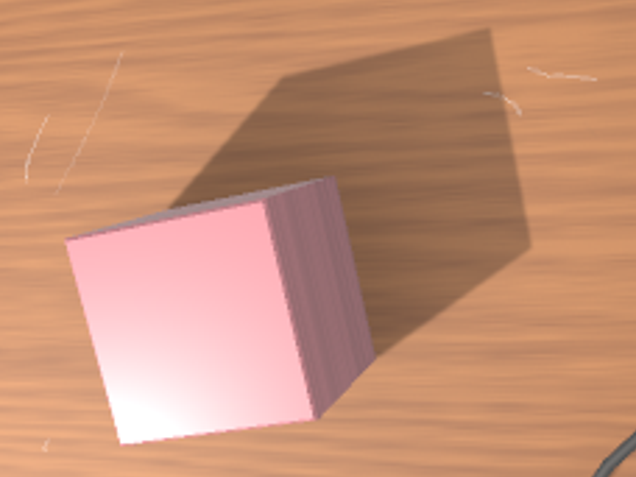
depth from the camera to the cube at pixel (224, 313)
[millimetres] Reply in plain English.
194 mm from the camera.

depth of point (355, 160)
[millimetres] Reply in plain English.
226 mm from the camera.

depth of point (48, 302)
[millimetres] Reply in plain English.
259 mm from the camera.

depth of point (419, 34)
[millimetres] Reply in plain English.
217 mm from the camera.

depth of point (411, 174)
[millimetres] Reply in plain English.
223 mm from the camera.

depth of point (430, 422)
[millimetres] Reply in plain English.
231 mm from the camera.

